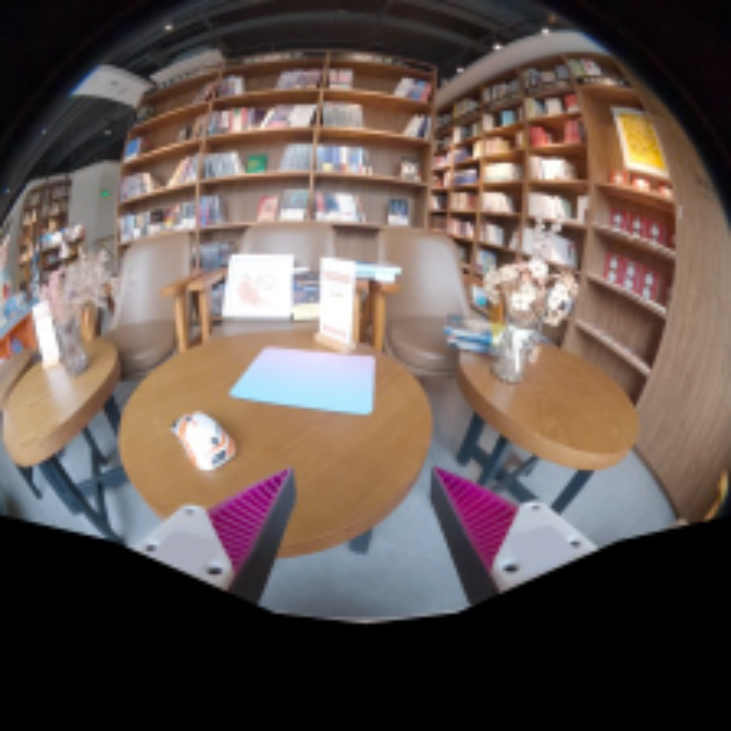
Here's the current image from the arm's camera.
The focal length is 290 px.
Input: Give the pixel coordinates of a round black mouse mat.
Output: This photo doesn't show any round black mouse mat.
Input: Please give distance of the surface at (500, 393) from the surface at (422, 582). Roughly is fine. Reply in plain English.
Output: The surface at (500, 393) and the surface at (422, 582) are 56 centimetres apart.
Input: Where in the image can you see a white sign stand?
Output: (337, 298)
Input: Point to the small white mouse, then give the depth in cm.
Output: (207, 438), 33 centimetres
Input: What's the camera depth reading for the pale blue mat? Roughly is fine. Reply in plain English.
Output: The pale blue mat is at a depth of 54 centimetres.
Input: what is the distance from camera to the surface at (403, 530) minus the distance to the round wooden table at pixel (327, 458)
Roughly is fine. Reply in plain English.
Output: Subtracting the depth of the round wooden table at pixel (327, 458) from that of the surface at (403, 530) gives 39 centimetres.
